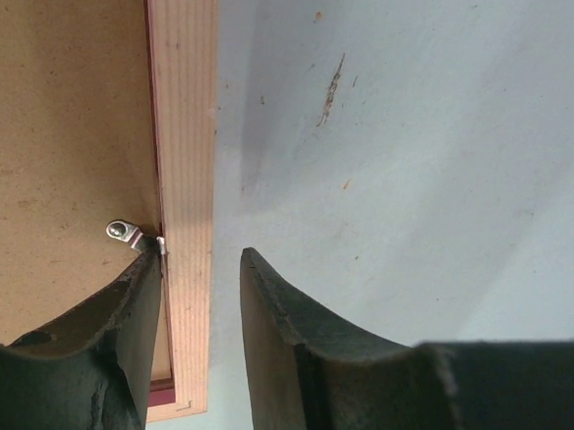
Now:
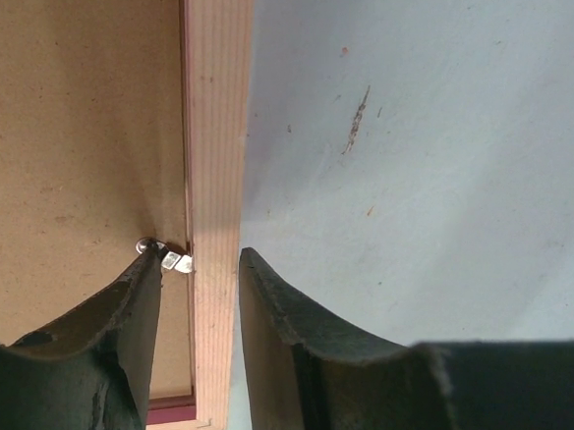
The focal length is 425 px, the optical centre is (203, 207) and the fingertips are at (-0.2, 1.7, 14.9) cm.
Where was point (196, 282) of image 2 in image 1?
[169, 264]
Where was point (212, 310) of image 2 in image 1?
[188, 292]
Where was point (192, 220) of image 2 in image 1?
[163, 200]
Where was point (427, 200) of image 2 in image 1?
[402, 172]
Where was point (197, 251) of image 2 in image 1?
[169, 232]
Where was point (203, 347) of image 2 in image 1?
[180, 329]
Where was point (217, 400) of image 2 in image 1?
[196, 381]
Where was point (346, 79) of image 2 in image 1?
[320, 46]
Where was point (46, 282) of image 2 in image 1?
[12, 271]
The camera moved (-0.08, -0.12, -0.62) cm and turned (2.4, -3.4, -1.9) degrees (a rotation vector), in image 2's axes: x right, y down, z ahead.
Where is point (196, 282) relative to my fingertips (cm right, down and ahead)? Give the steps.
Match in image 1: (169, 264)
Lens distortion: small
With the camera's turn undone = (169, 264) rotated by (-2.4, 3.4, 1.9) degrees = (192, 281)
Shift in x = 192 - 196 = -4 px, too small to triangulate
Depth ≈ 14.7 cm
Right of the camera = (x - centre x) * depth / focal length = (196 - 203) * 14.7 / 425 = -0.2 cm
Down from the camera = (y - centre y) * depth / focal length = (282 - 207) * 14.7 / 425 = 2.6 cm
Offset = (right, down, depth) - fingertips = (-0.2, 2.6, 14.7) - (-0.2, 1.7, 14.9) = (0.0, 0.9, -0.2) cm
Between the fingers? yes
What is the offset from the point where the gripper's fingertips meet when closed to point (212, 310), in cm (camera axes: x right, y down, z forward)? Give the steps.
Match in image 1: (188, 292)
Lens distortion: small
With the camera's turn undone = (188, 292) rotated by (-2.4, 3.4, 1.9) degrees = (210, 311)
Shift in x = 210 - 212 = -2 px, too small to triangulate
Depth ≈ 15.7 cm
Right of the camera = (x - centre x) * depth / focal length = (212 - 203) * 15.7 / 425 = 0.3 cm
Down from the camera = (y - centre y) * depth / focal length = (310 - 207) * 15.7 / 425 = 3.8 cm
Offset = (right, down, depth) - fingertips = (0.3, 3.8, 15.7) - (-0.2, 1.7, 14.9) = (0.5, 2.1, 0.8) cm
Between the fingers? no
